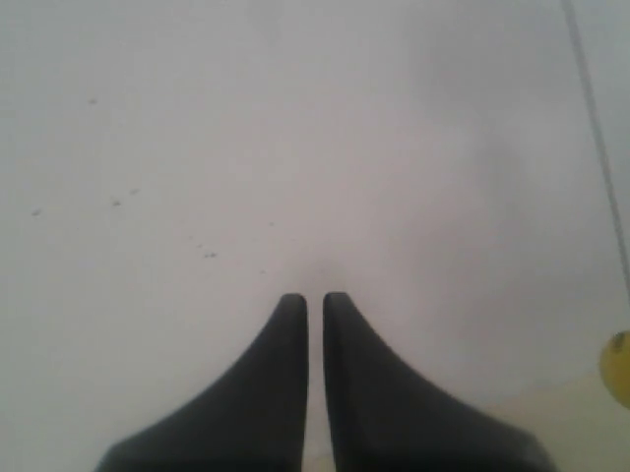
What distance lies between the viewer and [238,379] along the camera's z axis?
3.04 inches

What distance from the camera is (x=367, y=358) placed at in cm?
8.4

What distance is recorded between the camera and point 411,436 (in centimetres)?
5.8

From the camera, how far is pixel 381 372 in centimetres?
7.9

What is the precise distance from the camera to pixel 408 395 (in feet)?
0.232

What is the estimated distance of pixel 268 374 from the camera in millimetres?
78
